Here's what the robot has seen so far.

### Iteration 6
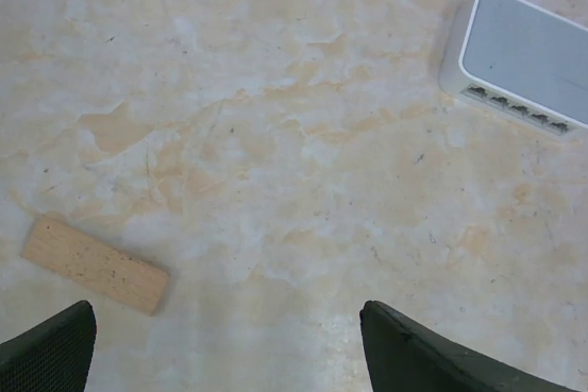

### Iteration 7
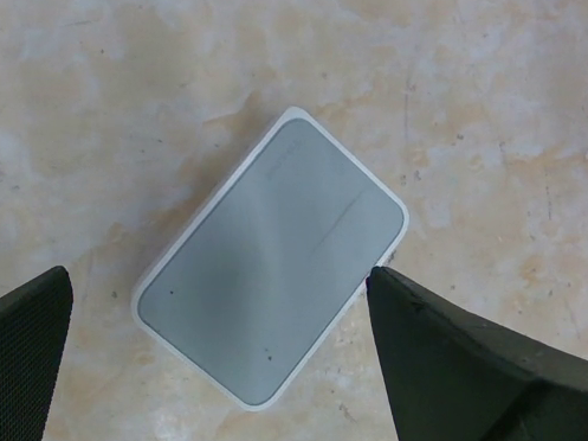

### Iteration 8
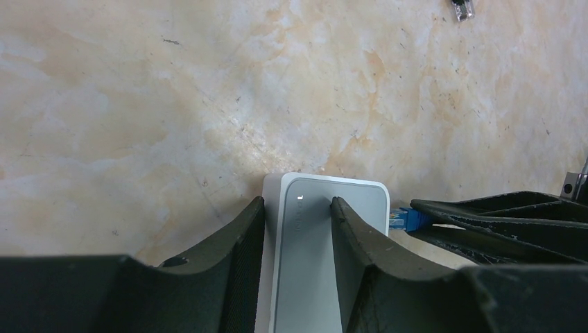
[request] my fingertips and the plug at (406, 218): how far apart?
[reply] From the fingertips, the distance to the plug at (406, 218) comes to 76 mm.
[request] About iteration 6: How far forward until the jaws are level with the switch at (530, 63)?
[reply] For the fingertips to be even with the switch at (530, 63), the arm must advance 196 mm.
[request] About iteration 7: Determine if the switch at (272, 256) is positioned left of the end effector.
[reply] no
